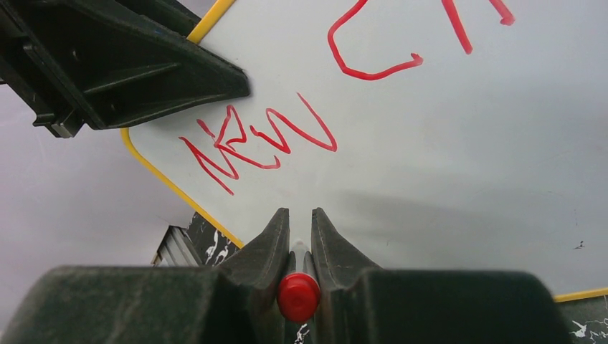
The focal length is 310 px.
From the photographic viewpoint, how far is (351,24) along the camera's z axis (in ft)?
0.457

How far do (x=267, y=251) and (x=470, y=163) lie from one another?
0.125 m

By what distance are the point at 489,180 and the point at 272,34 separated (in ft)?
0.447

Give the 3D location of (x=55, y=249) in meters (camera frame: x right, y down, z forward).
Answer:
(-0.469, 0.140, 0.578)

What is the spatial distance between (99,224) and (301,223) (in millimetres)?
564

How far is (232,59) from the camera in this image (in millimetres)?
163

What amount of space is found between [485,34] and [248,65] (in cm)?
11.1

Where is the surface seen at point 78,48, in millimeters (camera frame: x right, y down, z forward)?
(-108, -61, 146)

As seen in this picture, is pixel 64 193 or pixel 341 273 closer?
pixel 341 273

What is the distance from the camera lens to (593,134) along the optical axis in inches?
5.49

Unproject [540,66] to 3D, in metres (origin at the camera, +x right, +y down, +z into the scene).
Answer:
(0.099, -0.046, 0.129)

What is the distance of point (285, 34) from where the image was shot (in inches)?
5.87

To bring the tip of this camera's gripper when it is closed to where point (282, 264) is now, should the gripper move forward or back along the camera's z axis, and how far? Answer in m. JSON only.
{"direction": "back", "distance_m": 0.058}

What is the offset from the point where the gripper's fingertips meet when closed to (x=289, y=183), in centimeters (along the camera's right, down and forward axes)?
(-0.8, -1.4, 5.5)

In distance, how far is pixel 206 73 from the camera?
0.159m

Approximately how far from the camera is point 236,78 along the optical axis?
162 mm

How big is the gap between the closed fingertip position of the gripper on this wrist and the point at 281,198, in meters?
0.067

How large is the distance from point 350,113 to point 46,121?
6.24 inches

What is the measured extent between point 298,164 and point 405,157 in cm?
6.4

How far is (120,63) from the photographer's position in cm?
15.5

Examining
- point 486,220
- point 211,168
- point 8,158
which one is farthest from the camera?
point 8,158

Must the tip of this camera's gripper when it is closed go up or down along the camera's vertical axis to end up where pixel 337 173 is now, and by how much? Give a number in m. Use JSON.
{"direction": "up", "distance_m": 0.020}

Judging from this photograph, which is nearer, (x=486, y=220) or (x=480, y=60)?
(x=480, y=60)

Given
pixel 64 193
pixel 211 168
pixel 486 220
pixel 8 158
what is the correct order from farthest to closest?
pixel 64 193 > pixel 8 158 > pixel 211 168 > pixel 486 220

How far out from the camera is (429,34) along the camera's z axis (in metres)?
0.134

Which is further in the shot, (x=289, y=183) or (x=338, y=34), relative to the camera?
(x=289, y=183)

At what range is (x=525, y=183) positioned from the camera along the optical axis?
0.162 metres
